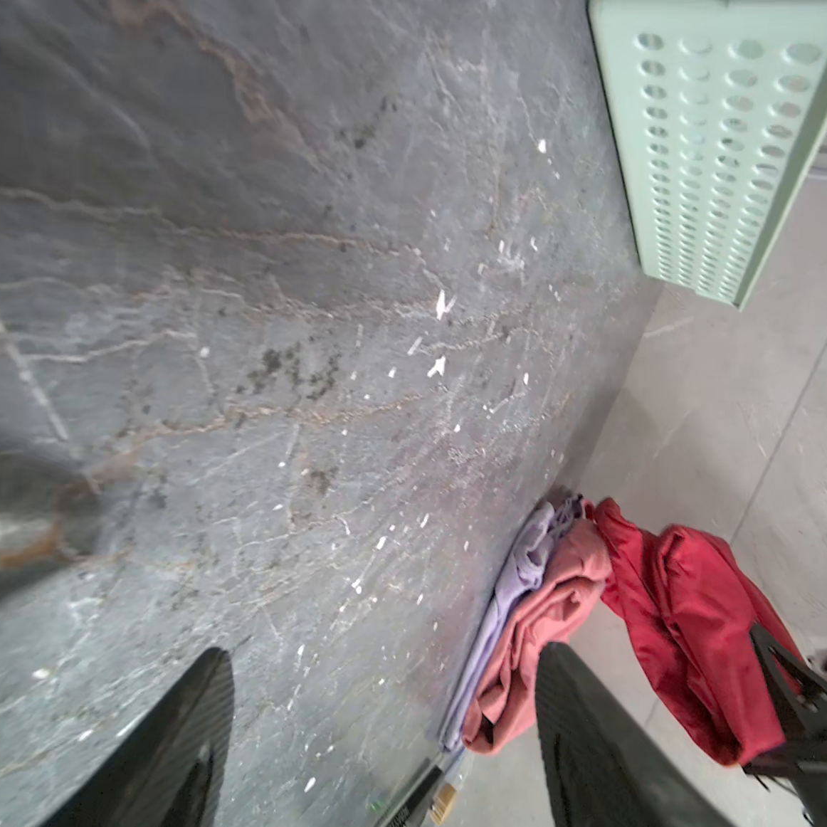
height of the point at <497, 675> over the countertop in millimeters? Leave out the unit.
27

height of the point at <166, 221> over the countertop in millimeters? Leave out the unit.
0

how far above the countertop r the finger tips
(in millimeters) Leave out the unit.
54

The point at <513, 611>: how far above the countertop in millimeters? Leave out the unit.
20

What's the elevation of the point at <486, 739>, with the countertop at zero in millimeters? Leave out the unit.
40

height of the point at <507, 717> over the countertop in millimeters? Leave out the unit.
49

